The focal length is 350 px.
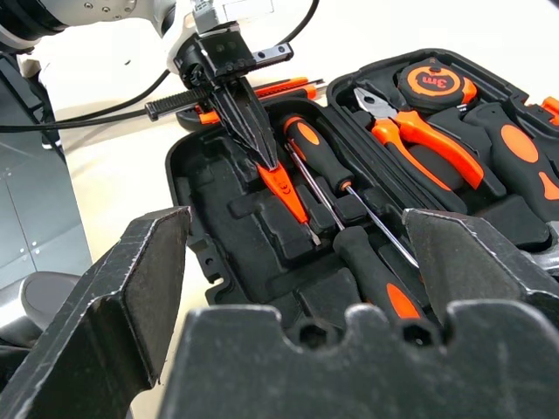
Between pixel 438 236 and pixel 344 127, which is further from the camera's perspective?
pixel 344 127

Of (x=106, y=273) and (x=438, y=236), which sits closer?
(x=106, y=273)

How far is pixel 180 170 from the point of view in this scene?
273 mm

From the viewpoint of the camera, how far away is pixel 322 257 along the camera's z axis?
0.751 feet

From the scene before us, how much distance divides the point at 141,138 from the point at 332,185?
0.634ft

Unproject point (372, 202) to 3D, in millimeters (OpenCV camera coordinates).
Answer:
(66, -4, 235)

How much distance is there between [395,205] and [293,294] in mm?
90

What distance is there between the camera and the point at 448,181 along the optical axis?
0.800ft

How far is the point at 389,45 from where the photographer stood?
37.7 cm

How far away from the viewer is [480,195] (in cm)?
23.7

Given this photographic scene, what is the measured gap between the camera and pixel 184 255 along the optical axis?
0.096 meters

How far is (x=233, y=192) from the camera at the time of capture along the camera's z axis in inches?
10.67

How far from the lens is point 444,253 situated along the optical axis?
0.265 feet

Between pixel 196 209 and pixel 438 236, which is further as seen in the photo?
pixel 196 209

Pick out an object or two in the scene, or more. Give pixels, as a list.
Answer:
- orange-and-black utility knife [262, 89]

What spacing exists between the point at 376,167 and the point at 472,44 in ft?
0.756

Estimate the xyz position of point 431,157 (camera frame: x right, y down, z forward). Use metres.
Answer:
(0.115, -0.037, 0.256)

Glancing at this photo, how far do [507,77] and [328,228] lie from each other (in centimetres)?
24.9
